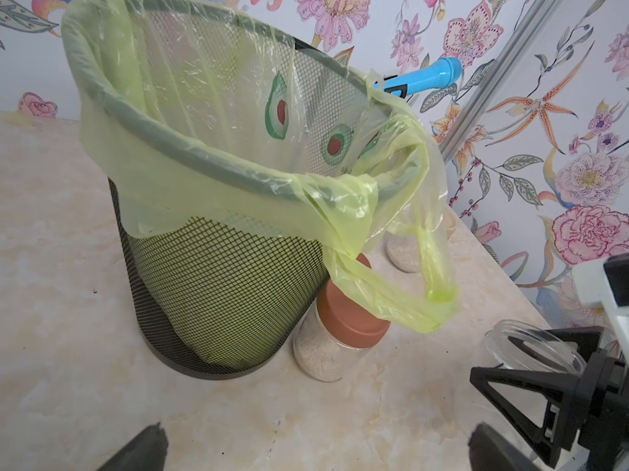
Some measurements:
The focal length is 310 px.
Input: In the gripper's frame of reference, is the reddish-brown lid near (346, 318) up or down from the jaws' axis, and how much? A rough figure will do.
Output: Down by 95 mm
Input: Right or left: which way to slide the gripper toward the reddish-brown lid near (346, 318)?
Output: Right
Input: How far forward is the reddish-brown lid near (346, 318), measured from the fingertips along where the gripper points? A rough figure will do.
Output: 196 mm
